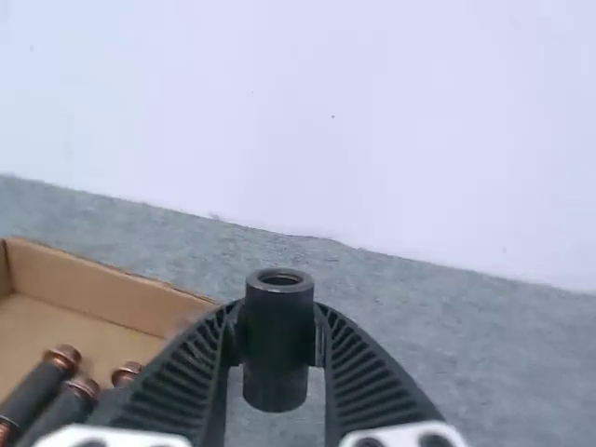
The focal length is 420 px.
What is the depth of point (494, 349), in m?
0.35
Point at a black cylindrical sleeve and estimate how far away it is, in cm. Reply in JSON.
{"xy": [277, 308], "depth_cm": 10.6}
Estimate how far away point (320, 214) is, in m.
0.46
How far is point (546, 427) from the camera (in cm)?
28.8
